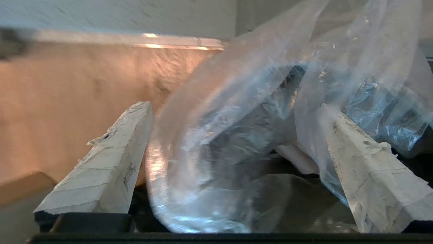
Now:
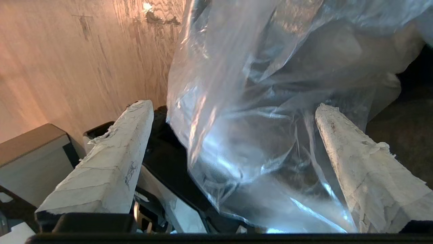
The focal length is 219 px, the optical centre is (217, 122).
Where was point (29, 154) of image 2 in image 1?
[9, 204]
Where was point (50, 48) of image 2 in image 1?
[61, 102]
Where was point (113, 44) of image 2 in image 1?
[122, 105]
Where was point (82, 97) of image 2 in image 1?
[80, 149]
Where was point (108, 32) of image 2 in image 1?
[119, 95]
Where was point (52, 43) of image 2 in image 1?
[64, 98]
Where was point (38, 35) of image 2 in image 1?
[53, 90]
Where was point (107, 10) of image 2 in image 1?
[122, 78]
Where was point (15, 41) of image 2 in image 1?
[29, 92]
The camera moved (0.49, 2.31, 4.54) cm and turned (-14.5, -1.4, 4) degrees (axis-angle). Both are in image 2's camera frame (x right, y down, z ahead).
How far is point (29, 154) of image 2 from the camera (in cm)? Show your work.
Match in image 1: (9, 204)
Lens distortion: small
Without the rotation = (9, 204) rotated by (14.5, 1.4, -4) degrees = (36, 157)
Shift in x = 36 - 29 = 7 px, too small to triangulate
Depth ≈ 132.9 cm
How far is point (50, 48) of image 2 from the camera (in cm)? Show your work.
Match in image 1: (61, 102)
Lens distortion: small
Without the rotation = (61, 102) rotated by (14.5, 1.4, -4) degrees = (58, 56)
Shift in x = 58 - 50 = 8 px, too small to triangulate
Depth ≈ 98.1 cm
